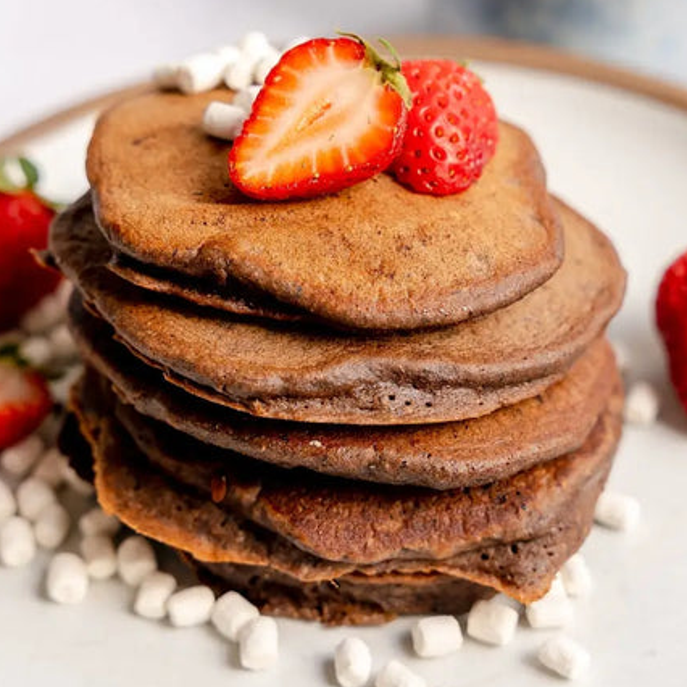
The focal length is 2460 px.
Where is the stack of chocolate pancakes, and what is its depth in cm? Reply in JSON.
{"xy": [337, 370], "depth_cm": 44.3}
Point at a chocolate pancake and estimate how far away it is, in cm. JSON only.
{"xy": [349, 357], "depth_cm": 44.5}
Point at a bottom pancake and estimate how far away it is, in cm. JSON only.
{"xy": [305, 568], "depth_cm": 46.7}
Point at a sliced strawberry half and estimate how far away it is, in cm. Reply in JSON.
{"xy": [321, 121], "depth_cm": 46.4}
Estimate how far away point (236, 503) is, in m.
0.47
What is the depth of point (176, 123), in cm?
49.9
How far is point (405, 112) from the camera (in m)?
0.47
